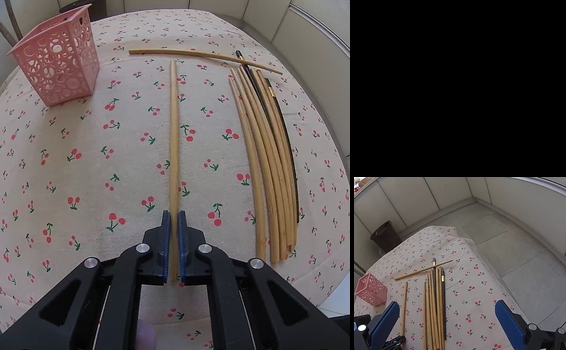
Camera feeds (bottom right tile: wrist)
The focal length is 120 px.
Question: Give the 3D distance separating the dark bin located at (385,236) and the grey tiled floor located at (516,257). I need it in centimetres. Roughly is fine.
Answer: Around 103 centimetres, point to point.

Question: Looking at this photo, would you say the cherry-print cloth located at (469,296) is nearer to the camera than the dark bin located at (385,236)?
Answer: yes

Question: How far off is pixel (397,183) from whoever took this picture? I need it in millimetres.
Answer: It's 837 millimetres away.

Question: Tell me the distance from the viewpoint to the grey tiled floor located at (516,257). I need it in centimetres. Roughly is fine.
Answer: It's 63 centimetres away.

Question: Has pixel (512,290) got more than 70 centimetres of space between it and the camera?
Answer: no

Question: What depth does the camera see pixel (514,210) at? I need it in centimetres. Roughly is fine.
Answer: The depth is 69 centimetres.

